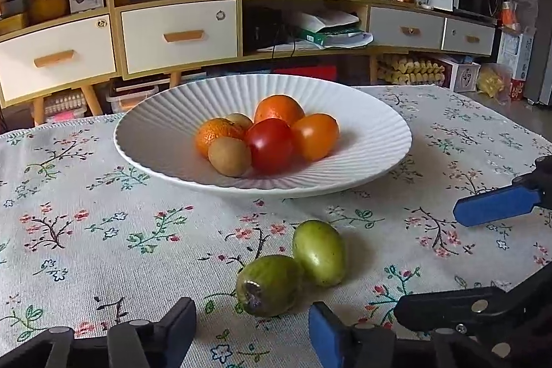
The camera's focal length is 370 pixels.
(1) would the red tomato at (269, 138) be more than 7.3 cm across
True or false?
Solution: false
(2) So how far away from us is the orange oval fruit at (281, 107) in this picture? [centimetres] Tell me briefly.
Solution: Roughly 26.5 cm.
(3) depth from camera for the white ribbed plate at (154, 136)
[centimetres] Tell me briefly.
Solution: About 25.4 cm.
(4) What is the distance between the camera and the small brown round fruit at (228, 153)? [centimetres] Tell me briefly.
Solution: 22.7 cm, roughly.
